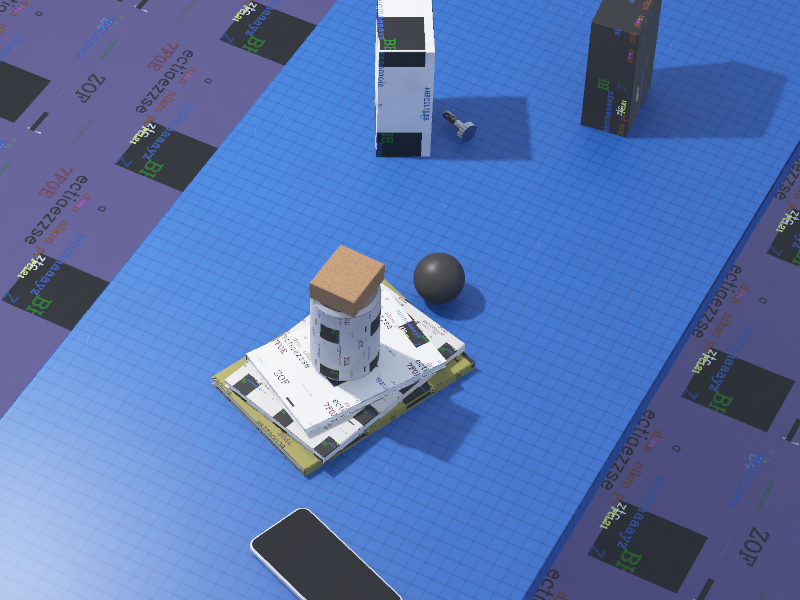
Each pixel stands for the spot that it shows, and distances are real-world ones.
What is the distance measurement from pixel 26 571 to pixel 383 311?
48.6 cm

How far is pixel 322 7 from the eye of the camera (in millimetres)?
4461

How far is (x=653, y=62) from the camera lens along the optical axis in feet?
10.435

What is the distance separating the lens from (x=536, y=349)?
115.71 inches

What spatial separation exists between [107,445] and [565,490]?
1.580ft

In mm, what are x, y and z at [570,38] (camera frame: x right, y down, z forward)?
(206, -315, 3263)

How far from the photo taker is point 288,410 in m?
2.844

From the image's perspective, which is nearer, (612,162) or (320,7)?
(612,162)

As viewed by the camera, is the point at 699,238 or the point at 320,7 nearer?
the point at 699,238

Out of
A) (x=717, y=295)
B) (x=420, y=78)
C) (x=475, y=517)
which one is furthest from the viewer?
(x=717, y=295)

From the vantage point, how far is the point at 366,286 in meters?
2.770

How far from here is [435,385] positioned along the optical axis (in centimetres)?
288.7

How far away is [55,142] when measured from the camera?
13.916 feet

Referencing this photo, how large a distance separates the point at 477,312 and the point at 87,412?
44.2 cm

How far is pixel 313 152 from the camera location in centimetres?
312.6

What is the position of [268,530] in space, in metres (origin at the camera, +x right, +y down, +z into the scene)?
(-0.134, 0.235, 2.760)

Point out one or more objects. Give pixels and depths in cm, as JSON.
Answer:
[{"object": "box", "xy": [619, 63], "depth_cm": 307.3}]

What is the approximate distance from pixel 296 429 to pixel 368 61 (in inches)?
22.95
